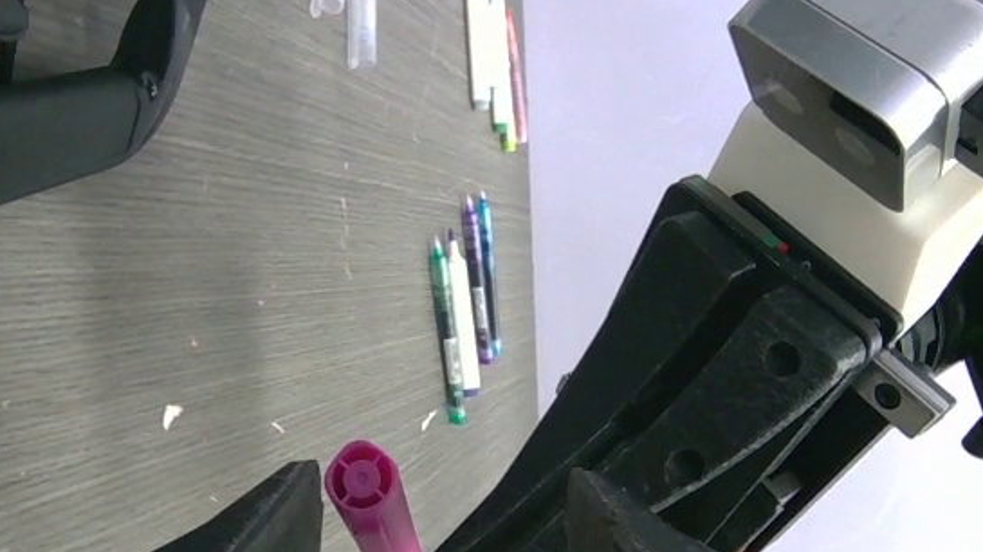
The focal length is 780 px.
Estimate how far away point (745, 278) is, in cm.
17.2
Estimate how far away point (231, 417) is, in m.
0.29
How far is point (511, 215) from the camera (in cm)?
65.8
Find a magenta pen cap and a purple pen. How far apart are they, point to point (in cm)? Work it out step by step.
Magenta pen cap: at (367, 495), depth ~ 13.0 cm
Purple pen: at (473, 215), depth ~ 53.9 cm
Gap in the image plane ~ 14.1 cm
Depth gap = 53.9 - 13.0 = 40.9 cm
Total distance = sqrt(gap in the image plane**2 + depth gap**2) = sqrt(14.1**2 + 40.9**2) = 43.3 cm
